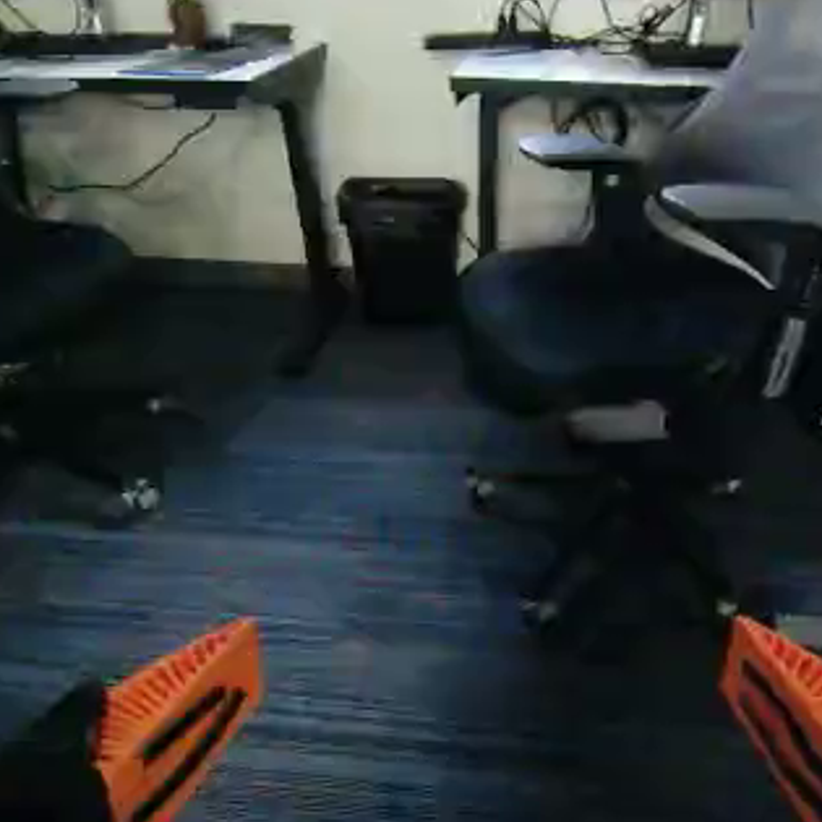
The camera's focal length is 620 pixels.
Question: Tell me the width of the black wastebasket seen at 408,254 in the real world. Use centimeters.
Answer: 31.7 centimeters

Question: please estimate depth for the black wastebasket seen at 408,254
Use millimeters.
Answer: 1882 millimeters

